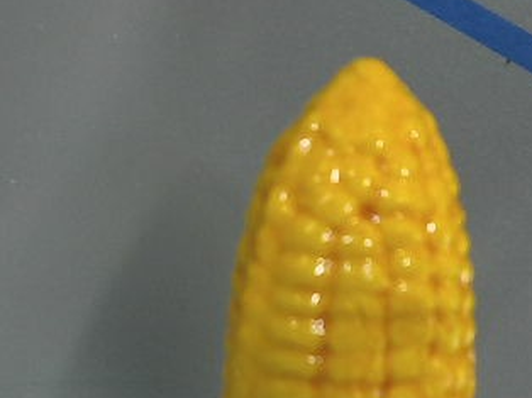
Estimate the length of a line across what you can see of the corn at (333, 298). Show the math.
True size ≈ 3.9 cm
Endpoints: (234, 293), (472, 306)
Size in pixels = √((472 - 234)² + (306 - 293)²) = 238 px
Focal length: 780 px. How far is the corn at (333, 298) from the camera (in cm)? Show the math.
Depth = focal length × true size / size in pixels = 780 × 3.9 / 238 = 12.8 cm
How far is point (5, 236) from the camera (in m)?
0.275
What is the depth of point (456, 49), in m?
0.248
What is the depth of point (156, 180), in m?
0.266
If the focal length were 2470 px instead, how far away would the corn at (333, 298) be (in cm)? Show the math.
Depth = focal length × true size / size in pixels = 2470 × 3.9 / 238 = 40.5 cm
